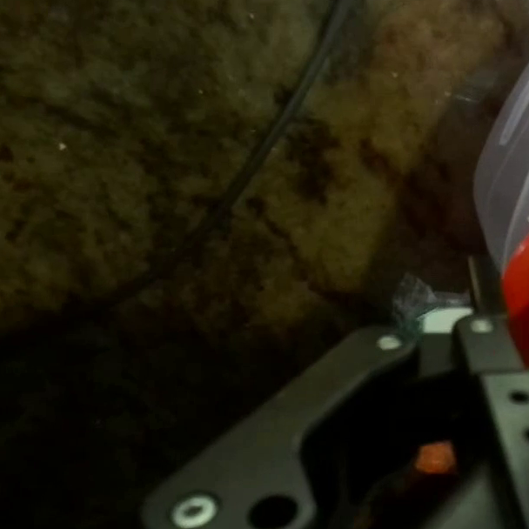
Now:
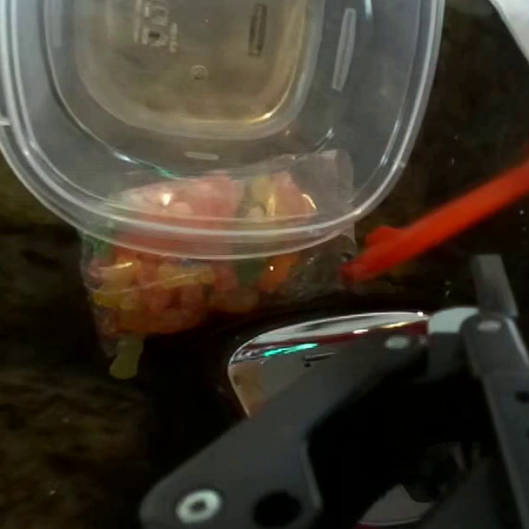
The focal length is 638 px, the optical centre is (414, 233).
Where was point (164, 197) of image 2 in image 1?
out of view
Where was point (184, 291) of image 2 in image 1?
hidden
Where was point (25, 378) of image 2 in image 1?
hidden
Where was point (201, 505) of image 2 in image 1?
on the gripper
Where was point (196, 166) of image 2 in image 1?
out of view
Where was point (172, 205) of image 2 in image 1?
out of view
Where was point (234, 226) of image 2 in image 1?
out of view
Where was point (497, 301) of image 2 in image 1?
on the gripper
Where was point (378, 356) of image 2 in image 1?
on the gripper
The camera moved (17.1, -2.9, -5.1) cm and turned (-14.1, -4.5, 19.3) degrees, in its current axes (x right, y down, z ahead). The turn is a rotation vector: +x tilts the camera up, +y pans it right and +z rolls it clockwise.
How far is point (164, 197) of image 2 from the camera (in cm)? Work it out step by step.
Match in image 1: out of view, so can't triangulate
Depth by eye ≈ 25.9 cm
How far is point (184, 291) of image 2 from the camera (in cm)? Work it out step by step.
Match in image 1: hidden, so can't triangulate
Depth by eye ≈ 32.1 cm
